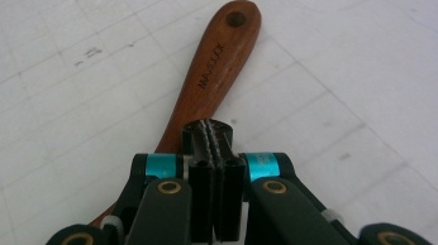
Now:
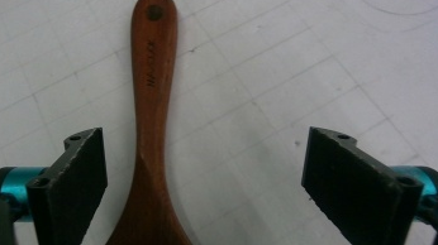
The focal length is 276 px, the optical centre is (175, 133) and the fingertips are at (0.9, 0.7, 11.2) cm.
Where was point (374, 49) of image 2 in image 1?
[311, 28]
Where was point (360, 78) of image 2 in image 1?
[298, 55]
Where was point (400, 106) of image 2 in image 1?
[342, 78]
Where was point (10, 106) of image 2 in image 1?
out of view
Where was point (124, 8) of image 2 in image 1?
[72, 14]
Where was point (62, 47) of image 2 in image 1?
[11, 52]
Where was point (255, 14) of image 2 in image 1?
[193, 8]
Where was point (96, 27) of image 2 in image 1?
[45, 32]
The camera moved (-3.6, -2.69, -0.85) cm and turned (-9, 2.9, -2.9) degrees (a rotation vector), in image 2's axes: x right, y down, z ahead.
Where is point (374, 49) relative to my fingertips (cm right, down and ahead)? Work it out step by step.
In image 1: (311, 28)
Lens distortion: small
Corrected for the turn = (311, 28) rotated by (9, -2.9, 2.9) degrees = (310, -15)
Shift in x = 310 - 374 = -64 px
Pixels from centre = 310 - 175 = 135 px
Depth = (focal length * move right - pixels from centre * move ahead) / shift = (276 * (-3.6) - 135 * (-0.85)) / (-64) = (-993.6 - (-114.75)) / (-64) = -878.85 / (-64) = 13.7 cm
Right of the camera = (x - centre x) * depth / focal length = (374 - 175) * 13.7 / 276 = 9.9 cm
Down from the camera = (y - centre y) * depth / focal length = (49 - 133) * 13.7 / 276 = -4.2 cm
Offset = (right, down, depth) - fingertips = (9.9, -4.2, 13.7) - (0.9, 0.7, 11.2) = (9.0, -4.9, 2.5) cm
Between the fingers? no
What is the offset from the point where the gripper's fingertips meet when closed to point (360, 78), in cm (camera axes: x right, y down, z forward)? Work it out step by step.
In image 1: (298, 55)
Lens distortion: small
Corrected for the turn = (298, 55) rotated by (9, -2.9, 2.9) degrees = (293, 14)
Shift in x = 293 - 360 = -67 px
Pixels from centre = 293 - 175 = 118 px
Depth = (focal length * move right - pixels from centre * move ahead) / shift = (276 * (-3.6) - 118 * (-0.85)) / (-67) = (-993.6 - (-100.3)) / (-67) = -893.3 / (-67) = 13.3 cm
Right of the camera = (x - centre x) * depth / focal length = (360 - 175) * 13.3 / 276 = 8.9 cm
Down from the camera = (y - centre y) * depth / focal length = (78 - 133) * 13.3 / 276 = -2.7 cm
Offset = (right, down, depth) - fingertips = (8.9, -2.7, 13.3) - (0.9, 0.7, 11.2) = (8.0, -3.4, 2.1) cm
Between the fingers? no
